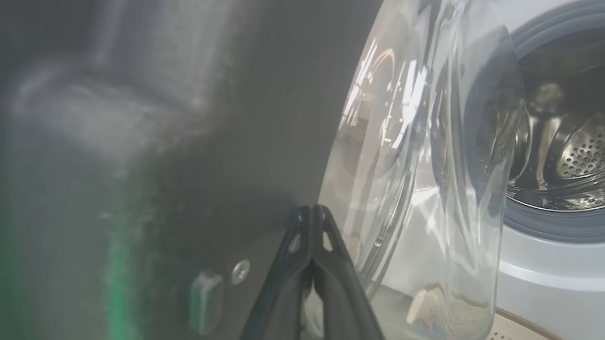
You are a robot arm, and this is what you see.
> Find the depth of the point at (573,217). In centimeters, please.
Around 39.2 centimeters.
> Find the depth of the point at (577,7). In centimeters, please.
Around 28.7 centimeters.
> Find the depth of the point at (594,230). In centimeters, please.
Around 37.6 centimeters.
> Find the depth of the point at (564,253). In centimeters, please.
Around 40.5 centimeters.
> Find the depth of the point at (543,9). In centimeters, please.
Around 30.3 centimeters.
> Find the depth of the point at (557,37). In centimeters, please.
Around 30.8 centimeters.
